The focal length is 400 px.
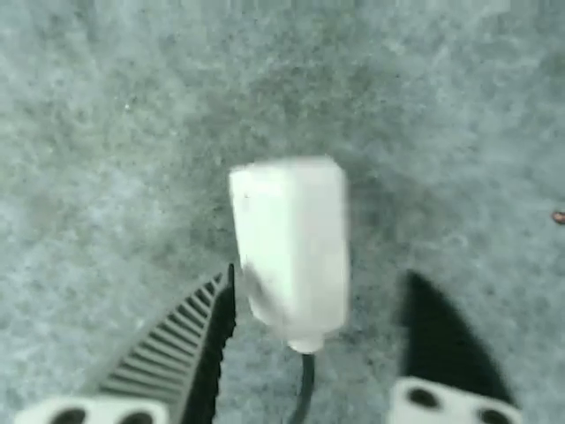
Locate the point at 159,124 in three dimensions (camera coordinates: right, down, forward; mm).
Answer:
(-32, -23, 112)

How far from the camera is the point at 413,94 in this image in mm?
112

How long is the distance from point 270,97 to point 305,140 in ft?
0.051

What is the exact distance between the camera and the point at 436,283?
0.407 ft

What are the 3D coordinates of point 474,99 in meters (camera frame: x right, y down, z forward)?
(0.056, -0.030, 0.113)

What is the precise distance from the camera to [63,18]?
0.338ft

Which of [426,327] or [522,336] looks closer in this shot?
[426,327]

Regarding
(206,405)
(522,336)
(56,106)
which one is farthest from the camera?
(522,336)

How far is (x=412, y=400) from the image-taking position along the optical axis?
2.90 inches

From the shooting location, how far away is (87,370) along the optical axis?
0.414 ft

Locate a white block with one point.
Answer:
[291,243]

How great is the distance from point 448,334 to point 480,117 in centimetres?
6.1

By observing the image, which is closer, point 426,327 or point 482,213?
point 426,327

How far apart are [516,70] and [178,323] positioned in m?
0.111

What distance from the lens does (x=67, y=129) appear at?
11.1cm

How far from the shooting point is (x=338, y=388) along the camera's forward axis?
12.9 cm

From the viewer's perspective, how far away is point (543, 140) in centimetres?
11.4

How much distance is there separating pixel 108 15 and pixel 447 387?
0.116 metres
